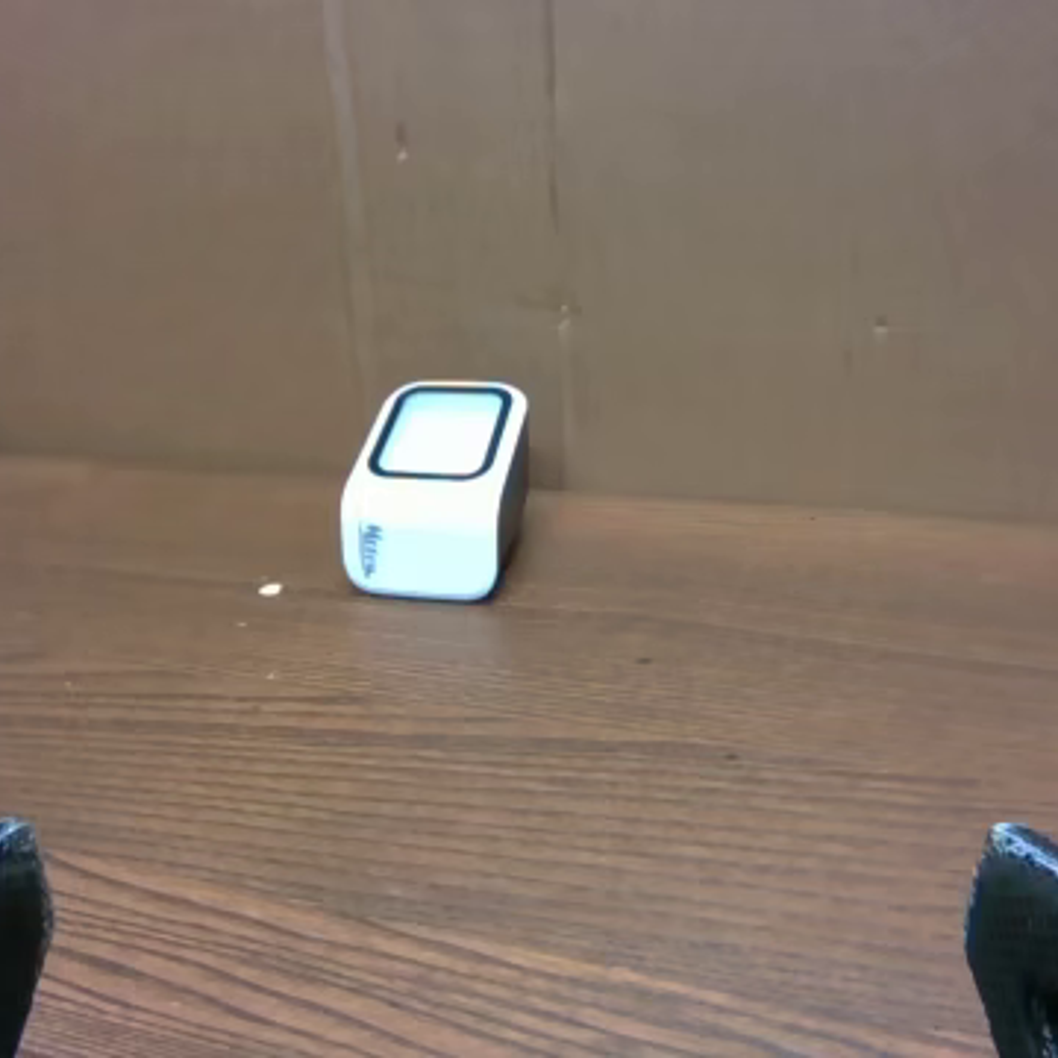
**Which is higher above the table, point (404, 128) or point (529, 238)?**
It's point (404, 128).

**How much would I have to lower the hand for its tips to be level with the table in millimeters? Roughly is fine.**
The drop is 188 millimetres.

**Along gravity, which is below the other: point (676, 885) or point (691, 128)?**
It's point (676, 885).

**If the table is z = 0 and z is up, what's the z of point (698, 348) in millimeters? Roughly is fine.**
Its height is 101 millimetres.

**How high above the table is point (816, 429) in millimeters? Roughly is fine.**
It's 51 millimetres up.

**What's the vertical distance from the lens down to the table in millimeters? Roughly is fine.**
The camera is at 259 millimetres.

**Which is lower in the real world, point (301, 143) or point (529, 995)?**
It's point (529, 995).

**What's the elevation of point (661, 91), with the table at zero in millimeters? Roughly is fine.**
It's 251 millimetres up.

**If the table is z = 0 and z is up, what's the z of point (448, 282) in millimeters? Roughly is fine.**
Its height is 141 millimetres.

